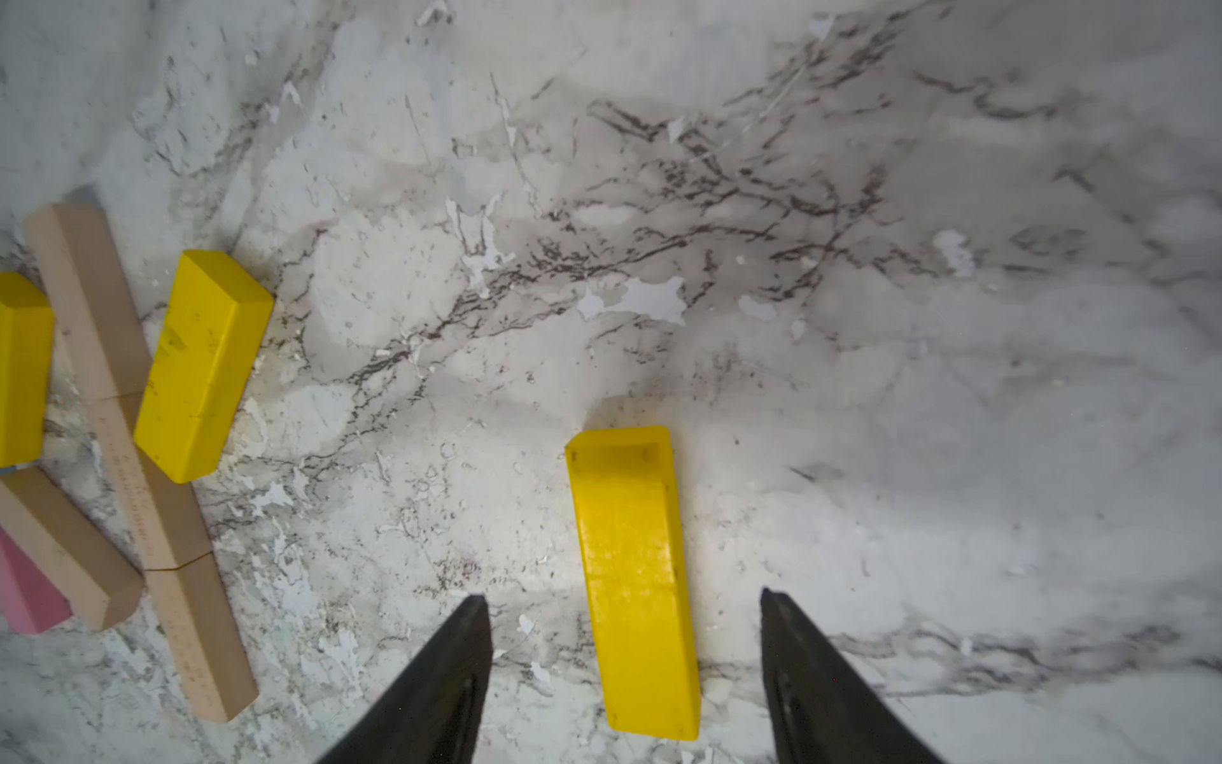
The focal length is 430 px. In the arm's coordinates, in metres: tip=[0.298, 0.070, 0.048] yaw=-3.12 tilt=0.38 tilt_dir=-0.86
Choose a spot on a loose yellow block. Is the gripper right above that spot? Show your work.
Loose yellow block: at (634, 581)
Spot straight below the gripper: (642, 546)
Offset right in the picture ≈ -0.002 m
Offset up in the picture ≈ -0.011 m
Picture right, in the arm's axes = (cos(yaw), sin(yaw)) = (cos(-3.12), sin(-3.12)) = (-1.000, -0.022)
Picture up, in the arm's axes = (-sin(yaw), cos(yaw)) = (0.022, -1.000)
Move = offset right · picture right + offset up · picture up = -0.002 · (-1.000, -0.022) + (-0.011) · (0.022, -1.000) = (0.002, 0.011) m
Goal = tip + move = (0.298, 0.070) + (0.002, 0.011) = (0.300, 0.081) m
Length of the move = √(0.002² + 0.011²) = 0.011 m
Lined up (within 0.02 m)? 0.011 < 0.02, so yes
